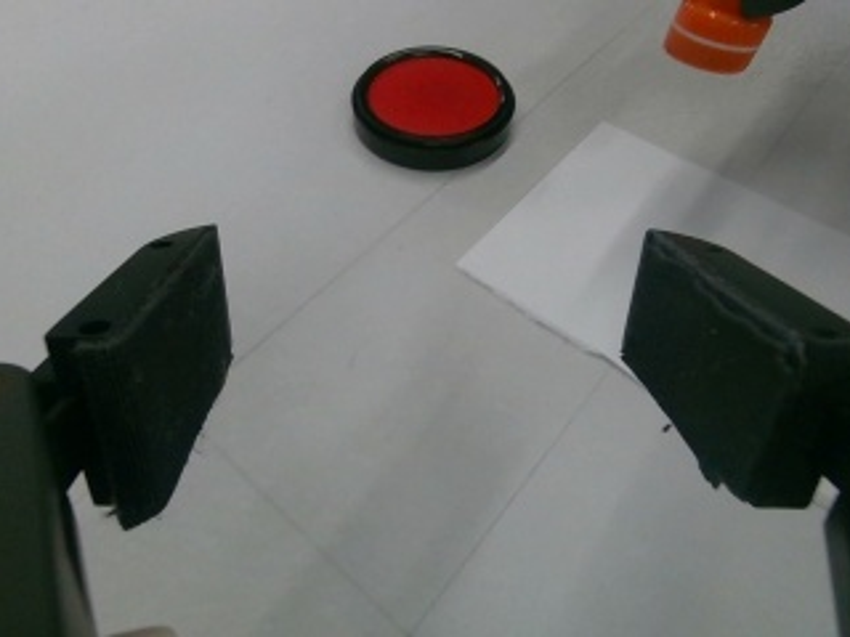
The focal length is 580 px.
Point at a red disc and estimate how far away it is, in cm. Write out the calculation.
Position in the image: (434, 99)
Endpoints: (367, 96), (500, 96)
Span in pixels = 500 - 367 = 133 px
Physical span ≈ 5.6 cm
Distance = focal length · physical span / span in pixels = 580 · 5.6 / 133 = 24.4 cm
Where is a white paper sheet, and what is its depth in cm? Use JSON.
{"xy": [556, 256], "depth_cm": 21.1}
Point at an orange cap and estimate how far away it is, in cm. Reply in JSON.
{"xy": [713, 41], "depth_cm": 16.2}
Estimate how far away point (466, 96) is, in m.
0.24
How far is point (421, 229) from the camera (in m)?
0.22
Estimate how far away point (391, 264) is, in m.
0.21
